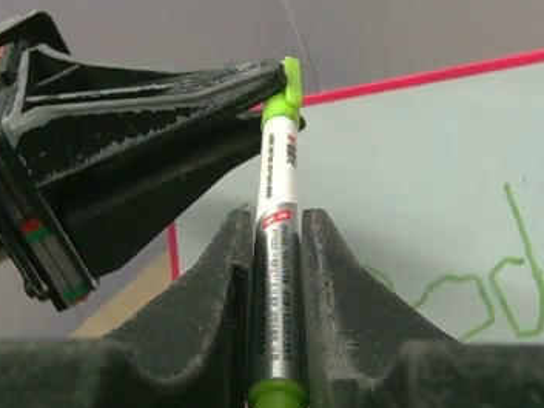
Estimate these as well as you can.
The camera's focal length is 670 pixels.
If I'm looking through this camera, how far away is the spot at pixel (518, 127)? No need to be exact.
0.31 m.

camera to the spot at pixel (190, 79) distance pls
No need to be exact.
0.22 m.

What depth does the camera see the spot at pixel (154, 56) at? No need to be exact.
0.79 m.

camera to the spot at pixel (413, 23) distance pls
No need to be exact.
0.77 m.

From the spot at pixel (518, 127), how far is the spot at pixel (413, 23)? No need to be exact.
0.50 m.

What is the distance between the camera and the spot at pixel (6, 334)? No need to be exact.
0.72 m.

